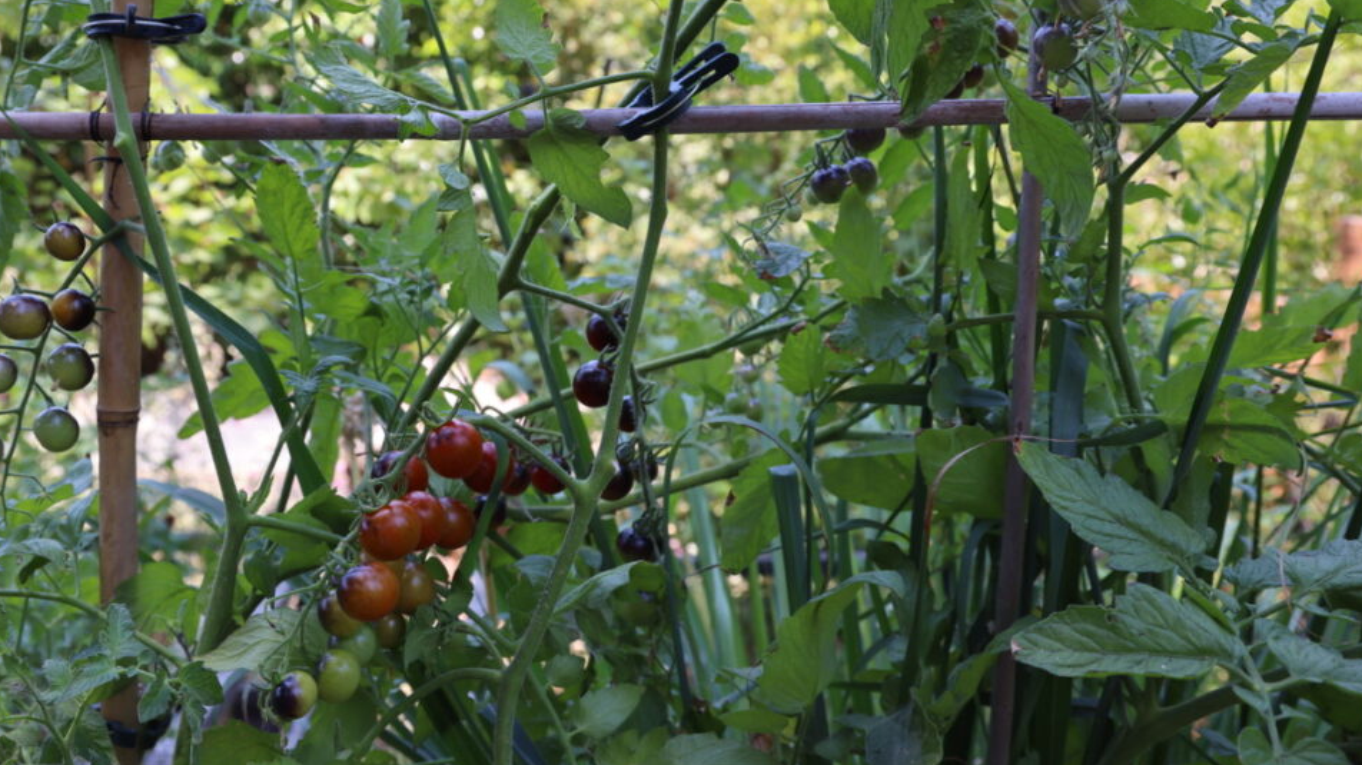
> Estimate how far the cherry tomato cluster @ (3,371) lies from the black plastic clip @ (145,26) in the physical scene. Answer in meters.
Roughly 0.189 m
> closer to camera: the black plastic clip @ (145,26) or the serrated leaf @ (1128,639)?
The serrated leaf
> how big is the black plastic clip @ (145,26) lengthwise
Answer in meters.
Roughly 0.061 m
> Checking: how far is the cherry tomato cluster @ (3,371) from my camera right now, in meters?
Roughly 0.912 m
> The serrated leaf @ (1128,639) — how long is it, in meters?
Roughly 0.091 m
